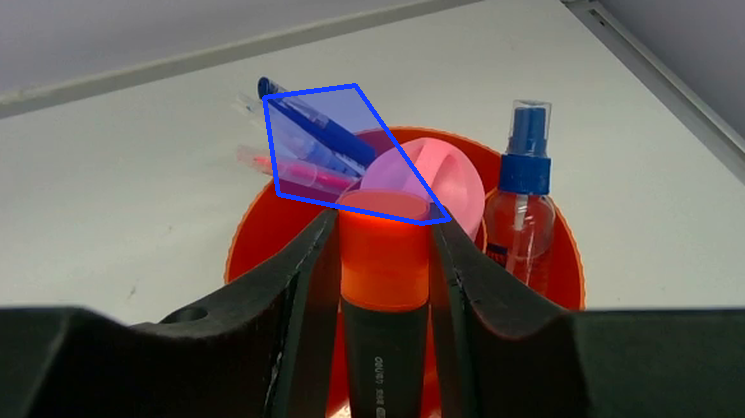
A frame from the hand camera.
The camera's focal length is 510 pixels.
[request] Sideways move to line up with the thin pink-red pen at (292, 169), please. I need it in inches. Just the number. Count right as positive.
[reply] -1.6
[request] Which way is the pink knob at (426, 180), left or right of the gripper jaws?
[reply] right
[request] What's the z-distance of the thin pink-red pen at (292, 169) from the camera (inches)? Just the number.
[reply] 8.1
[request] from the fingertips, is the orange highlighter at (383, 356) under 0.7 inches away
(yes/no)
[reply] No.
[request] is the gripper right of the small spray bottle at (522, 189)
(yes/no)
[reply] No.
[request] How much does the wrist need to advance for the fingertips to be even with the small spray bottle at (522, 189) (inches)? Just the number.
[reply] 1.8
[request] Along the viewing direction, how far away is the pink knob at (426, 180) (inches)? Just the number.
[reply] 6.2
